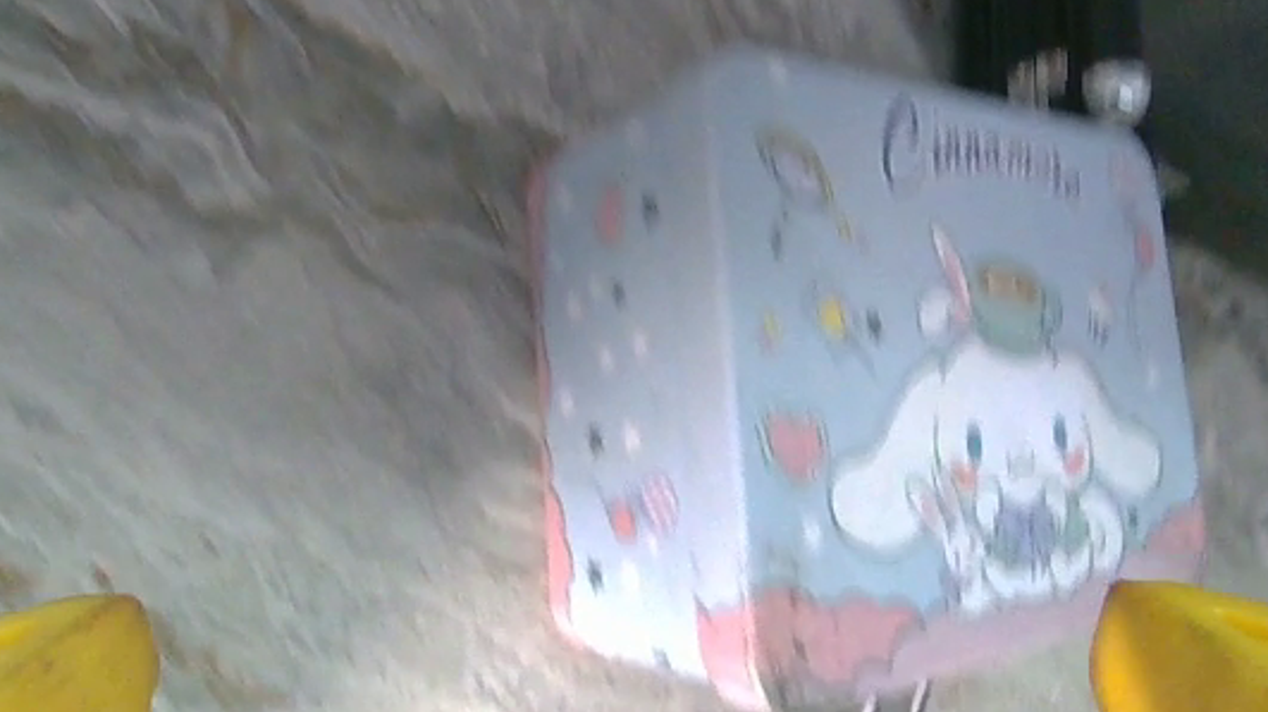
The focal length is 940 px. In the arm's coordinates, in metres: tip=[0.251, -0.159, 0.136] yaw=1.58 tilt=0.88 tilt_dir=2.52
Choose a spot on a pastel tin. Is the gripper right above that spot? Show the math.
Pastel tin: pixel (865, 381)
Spot straight below the gripper: (271, 568)
Error right in the image ≈ 0.096 m
Error up in the image ≈ 0.038 m
Image right, in the arm's axes = (cos(yaw), sin(yaw)) = (cos(1.58), sin(1.58)) = (-0.009, 1.000)
Image up, in the arm's axes = (-sin(yaw), cos(yaw)) = (-1.000, -0.009)
Move = error right × image right + error up × image up = 0.096 × (-0.009, 1.000) + 0.038 × (-1.000, -0.009) = (-0.039, 0.096) m
Goal = tip + move = (0.251, -0.159) + (-0.039, 0.096) = (0.212, -0.063) m
Length of the move = √((-0.039)² + 0.096²) = 0.104 m
Lined up (within 0.02 m)? 0.104 ≥ 0.02, so no
